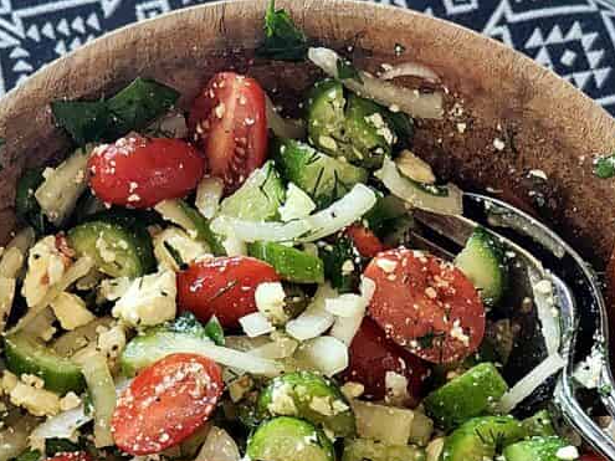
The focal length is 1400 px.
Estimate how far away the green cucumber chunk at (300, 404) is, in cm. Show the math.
Edges: (258, 397), (355, 426)
Physical span ≈ 2.9 cm
Apparent span = √((355 - 258)² + (426 - 397)²) = 101 px
Depth = focal length · physical span / apparent span = 1400 · 2.9 / 101 = 40.2 cm
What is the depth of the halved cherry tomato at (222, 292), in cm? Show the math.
Edges: (177, 280), (280, 280)
Physical span ≈ 3.1 cm
Apparent span = 280 - 177 = 103 px
Depth = focal length · physical span / apparent span = 1400 · 3.1 / 103 = 42.1 cm
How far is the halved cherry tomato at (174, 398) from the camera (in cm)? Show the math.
Edges: (120, 450), (211, 359)
Physical span ≈ 3.7 cm
Apparent span = √((211 - 120)² + (450 - 359)²) = 129 px
Depth = focal length · physical span / apparent span = 1400 · 3.7 / 129 = 40.2 cm
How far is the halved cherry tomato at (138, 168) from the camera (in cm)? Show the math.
Edges: (86, 172), (204, 172)
Physical span ≈ 3.6 cm
Apparent span = 204 - 86 = 118 px
Depth = focal length · physical span / apparent span = 1400 · 3.6 / 118 = 42.7 cm
